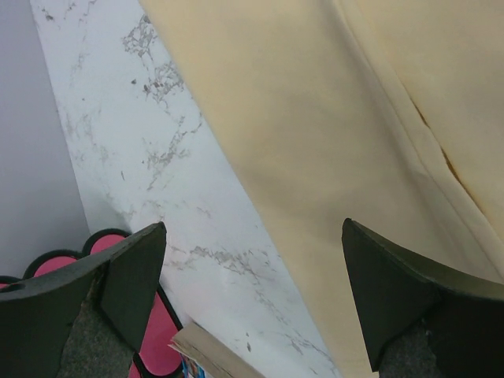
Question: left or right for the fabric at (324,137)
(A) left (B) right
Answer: B

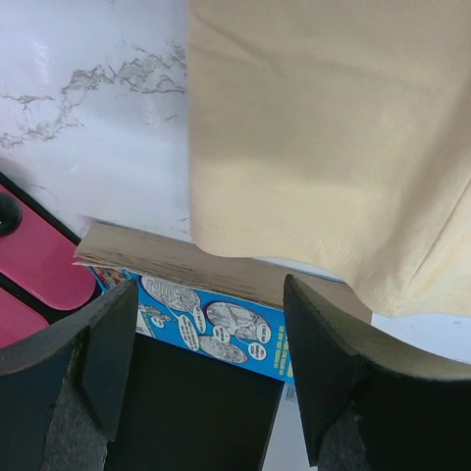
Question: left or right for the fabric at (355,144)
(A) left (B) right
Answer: B

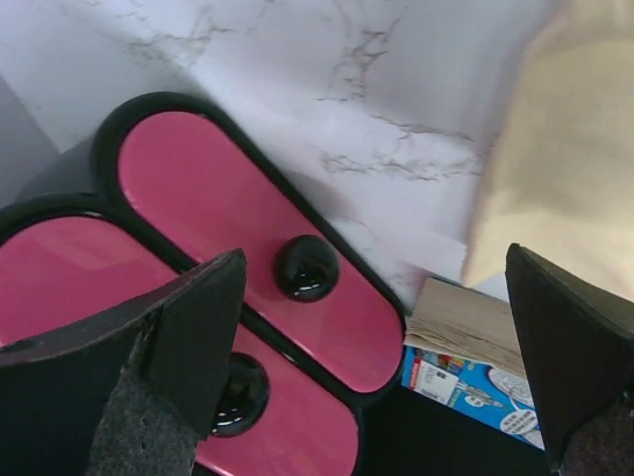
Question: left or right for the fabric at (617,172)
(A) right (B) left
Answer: A

